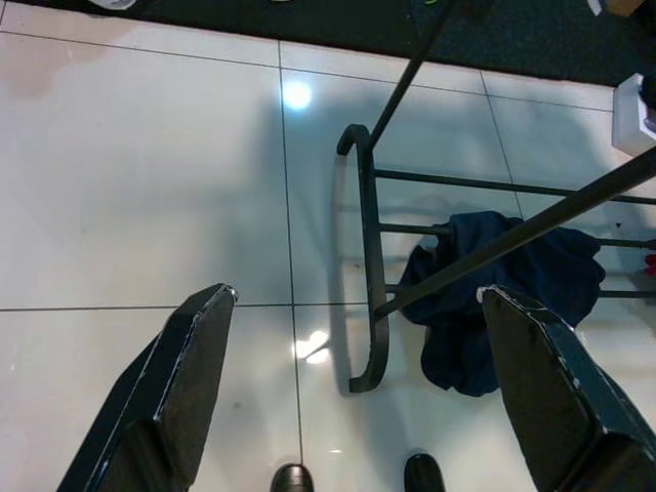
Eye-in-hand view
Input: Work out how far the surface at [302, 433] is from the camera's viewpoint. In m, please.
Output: 0.62 m.
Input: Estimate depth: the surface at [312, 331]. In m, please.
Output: 0.66 m.
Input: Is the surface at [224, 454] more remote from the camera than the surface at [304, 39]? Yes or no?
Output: No.
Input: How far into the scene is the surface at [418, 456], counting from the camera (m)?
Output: 0.63 m.
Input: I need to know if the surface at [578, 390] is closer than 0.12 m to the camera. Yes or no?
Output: Yes.
